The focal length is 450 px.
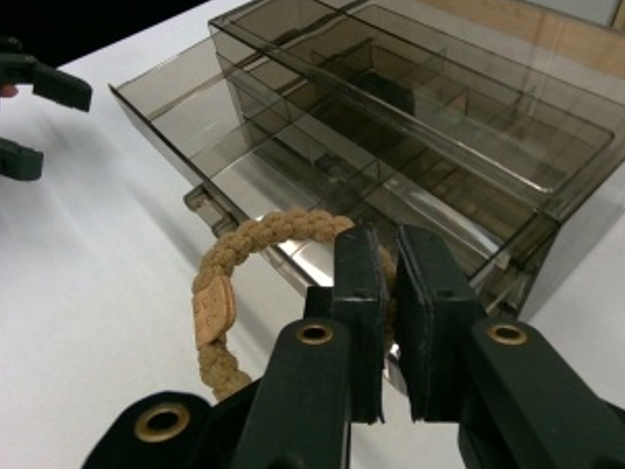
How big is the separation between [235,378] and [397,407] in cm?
15.4

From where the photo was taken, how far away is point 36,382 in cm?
26.3

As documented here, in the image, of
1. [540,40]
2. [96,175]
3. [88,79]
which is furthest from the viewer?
[88,79]

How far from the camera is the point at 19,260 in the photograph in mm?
324

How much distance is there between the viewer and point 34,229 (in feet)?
1.12

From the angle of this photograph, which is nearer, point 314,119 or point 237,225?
point 237,225

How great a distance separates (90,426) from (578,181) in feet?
0.84

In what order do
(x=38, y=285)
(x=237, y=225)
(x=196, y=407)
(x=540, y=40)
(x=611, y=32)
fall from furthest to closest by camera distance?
(x=38, y=285)
(x=540, y=40)
(x=611, y=32)
(x=237, y=225)
(x=196, y=407)

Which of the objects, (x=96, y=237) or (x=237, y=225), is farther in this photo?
(x=96, y=237)

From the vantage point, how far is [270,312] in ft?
0.88

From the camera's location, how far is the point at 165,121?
288 mm

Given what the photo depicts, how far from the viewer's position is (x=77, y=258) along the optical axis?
1.044 feet

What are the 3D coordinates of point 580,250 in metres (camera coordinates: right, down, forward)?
(0.135, 0.008, 0.217)

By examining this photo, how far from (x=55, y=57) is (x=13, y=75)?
1.549 ft

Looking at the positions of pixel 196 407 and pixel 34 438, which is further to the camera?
pixel 34 438

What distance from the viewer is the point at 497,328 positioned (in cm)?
6.9

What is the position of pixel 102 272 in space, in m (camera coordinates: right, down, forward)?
(-0.137, 0.025, 0.306)

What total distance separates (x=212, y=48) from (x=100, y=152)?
0.16 m

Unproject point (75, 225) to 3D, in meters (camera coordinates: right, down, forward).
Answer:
(-0.170, -0.007, 0.339)

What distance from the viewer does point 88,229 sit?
334 millimetres

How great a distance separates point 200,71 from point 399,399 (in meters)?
0.23

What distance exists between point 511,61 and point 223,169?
21.6 centimetres

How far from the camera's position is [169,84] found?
278 mm
